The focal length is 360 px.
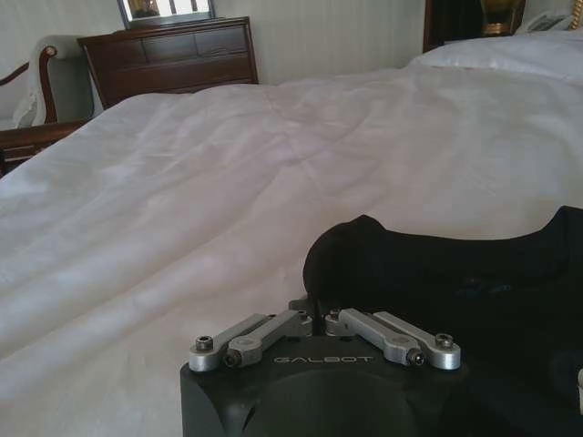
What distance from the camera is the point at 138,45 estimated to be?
7.982 feet

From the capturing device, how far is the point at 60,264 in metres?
0.32

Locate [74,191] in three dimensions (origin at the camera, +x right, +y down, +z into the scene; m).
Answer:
(-0.312, -0.045, 0.509)

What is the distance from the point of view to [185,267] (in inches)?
11.90

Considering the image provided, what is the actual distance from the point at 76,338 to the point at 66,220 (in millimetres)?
228

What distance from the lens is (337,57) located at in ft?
10.33

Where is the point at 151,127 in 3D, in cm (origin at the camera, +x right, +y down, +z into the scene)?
(-33.3, -22.8, 84.3)

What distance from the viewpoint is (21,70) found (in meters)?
2.73

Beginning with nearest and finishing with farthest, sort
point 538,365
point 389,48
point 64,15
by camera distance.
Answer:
point 538,365 → point 64,15 → point 389,48

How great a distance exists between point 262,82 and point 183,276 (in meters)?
3.11

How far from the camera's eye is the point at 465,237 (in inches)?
12.01

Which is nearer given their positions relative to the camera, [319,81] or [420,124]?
[420,124]

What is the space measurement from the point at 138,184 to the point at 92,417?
379mm

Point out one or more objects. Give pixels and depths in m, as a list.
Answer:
- black cloth (455, 283): 0.249 m

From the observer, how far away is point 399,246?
24.5cm

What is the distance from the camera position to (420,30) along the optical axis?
3.16m

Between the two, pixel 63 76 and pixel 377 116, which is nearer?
pixel 377 116

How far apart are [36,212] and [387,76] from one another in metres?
1.03
